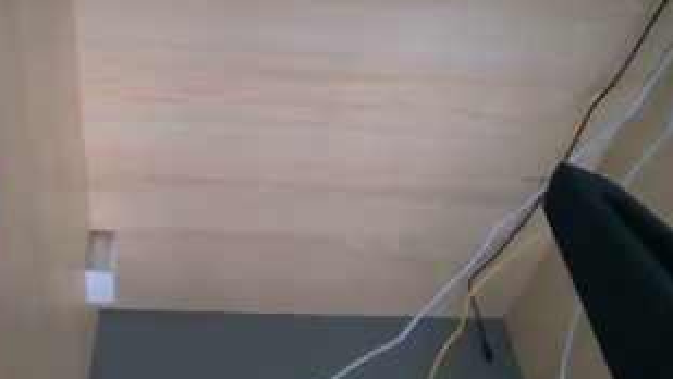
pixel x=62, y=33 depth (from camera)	0.8 m
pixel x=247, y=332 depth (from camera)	1.2 m
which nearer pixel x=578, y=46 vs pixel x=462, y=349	Pixel x=578, y=46
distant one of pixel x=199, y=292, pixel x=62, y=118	Pixel x=199, y=292
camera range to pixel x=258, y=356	1.2 m
